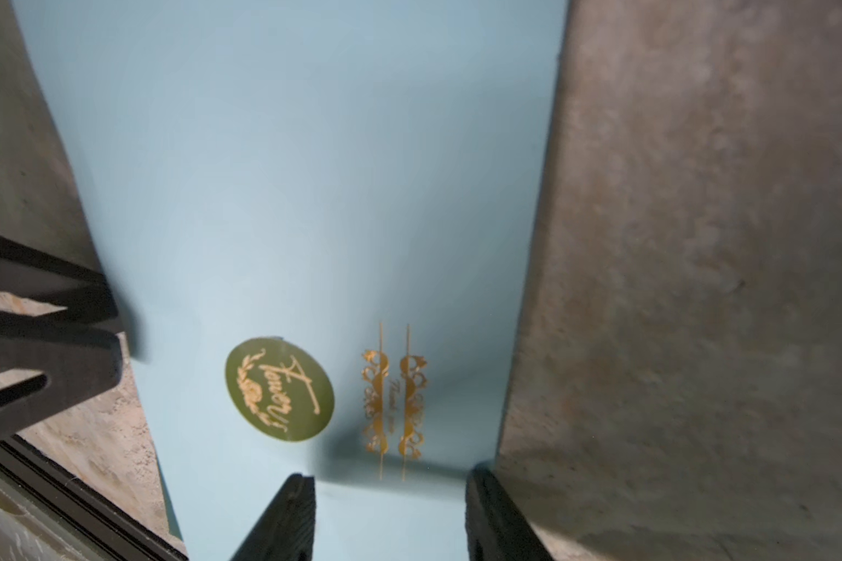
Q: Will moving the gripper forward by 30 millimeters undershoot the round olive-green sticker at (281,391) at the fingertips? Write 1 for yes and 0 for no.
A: 0
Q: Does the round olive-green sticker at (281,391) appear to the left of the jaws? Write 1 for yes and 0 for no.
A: 1
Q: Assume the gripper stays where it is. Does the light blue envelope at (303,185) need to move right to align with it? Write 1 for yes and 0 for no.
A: 1
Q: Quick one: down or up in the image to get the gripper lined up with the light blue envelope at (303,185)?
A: up
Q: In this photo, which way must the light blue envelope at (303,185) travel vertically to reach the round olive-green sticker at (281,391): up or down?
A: down
